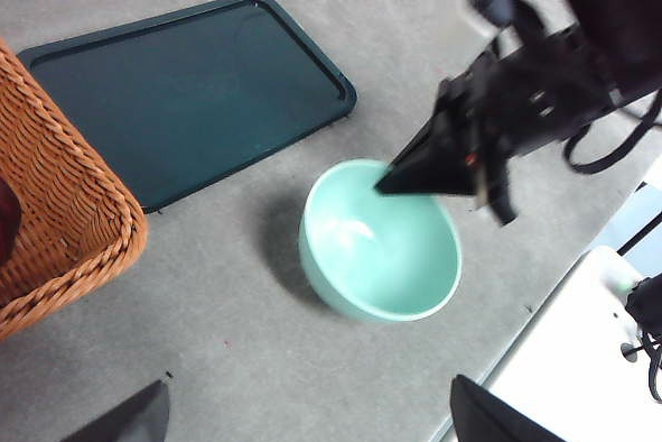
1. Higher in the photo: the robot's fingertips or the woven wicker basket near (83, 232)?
In the photo, the woven wicker basket near (83, 232) appears higher than the robot's fingertips.
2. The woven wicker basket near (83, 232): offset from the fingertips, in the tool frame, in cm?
The gripper should go 14.6 cm left, 2.0 cm down and 20.6 cm forward.
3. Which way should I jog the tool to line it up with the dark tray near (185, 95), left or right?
Confirmed: left.
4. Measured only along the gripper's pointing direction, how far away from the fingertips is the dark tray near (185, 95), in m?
Still 0.351 m.
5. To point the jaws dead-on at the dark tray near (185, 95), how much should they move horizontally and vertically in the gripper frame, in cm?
To line the gripper up with the dark tray near (185, 95) in its own frame, it should move 10.8 cm left and 5.8 cm up.
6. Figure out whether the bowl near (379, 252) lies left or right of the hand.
Going by the photo, right.
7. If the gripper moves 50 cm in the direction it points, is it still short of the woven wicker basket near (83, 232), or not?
No.
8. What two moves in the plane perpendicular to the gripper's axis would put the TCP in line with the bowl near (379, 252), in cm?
In the gripper frame, pointing the fingers straight at the bowl near (379, 252) calls for a shift of 5.4 cm right and 6.2 cm down.
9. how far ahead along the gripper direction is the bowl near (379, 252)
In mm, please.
290 mm forward.
